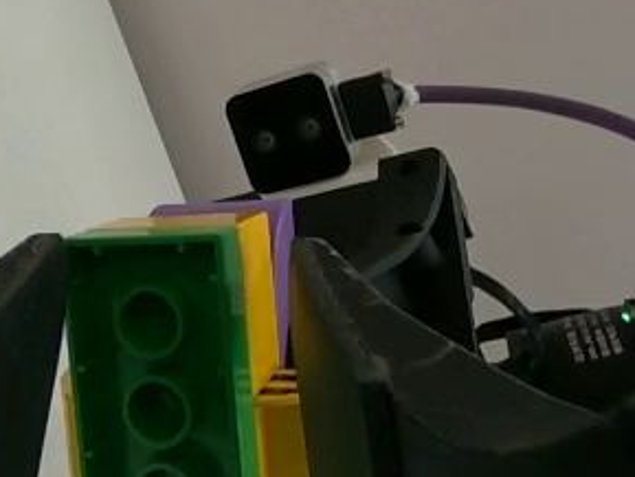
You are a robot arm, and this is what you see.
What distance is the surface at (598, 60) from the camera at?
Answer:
69.0 cm
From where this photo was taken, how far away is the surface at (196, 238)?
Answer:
14.6 cm
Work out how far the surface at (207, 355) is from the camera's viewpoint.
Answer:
15.4 cm
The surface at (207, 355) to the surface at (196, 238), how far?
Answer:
2.2 cm
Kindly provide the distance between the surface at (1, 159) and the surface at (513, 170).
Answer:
40.5 cm
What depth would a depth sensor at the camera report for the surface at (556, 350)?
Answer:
31.3 cm
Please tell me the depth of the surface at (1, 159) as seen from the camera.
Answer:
51.1 cm
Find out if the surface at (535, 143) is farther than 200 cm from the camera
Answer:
no
